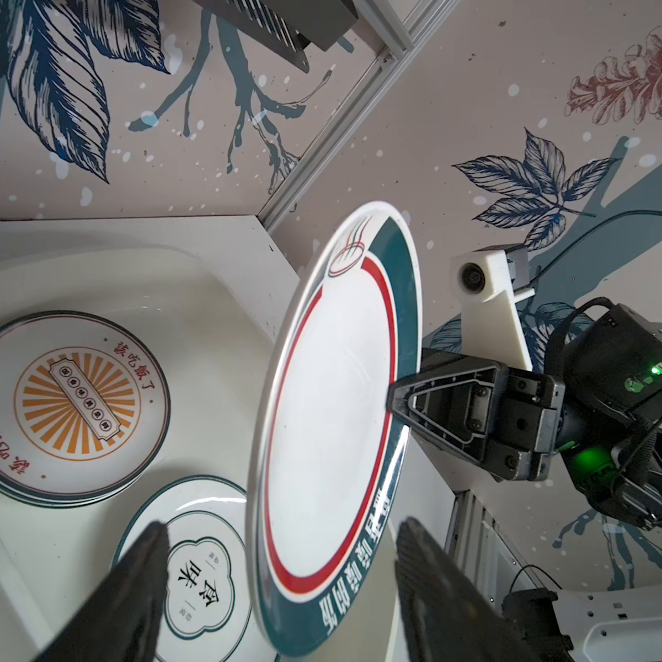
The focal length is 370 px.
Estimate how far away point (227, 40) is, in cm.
47.2
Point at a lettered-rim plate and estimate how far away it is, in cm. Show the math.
Position in the image: (60, 407)
Edge pixels: (23, 502), (100, 317)
Apparent size = √((100 - 23)² + (502 - 317)²) = 200 px
Real size ≈ 18.1 cm
Depth = focal length × real size / apparent size = 370 × 18.1 / 200 = 33.5 cm
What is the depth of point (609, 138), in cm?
54.6
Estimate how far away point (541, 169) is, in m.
0.60
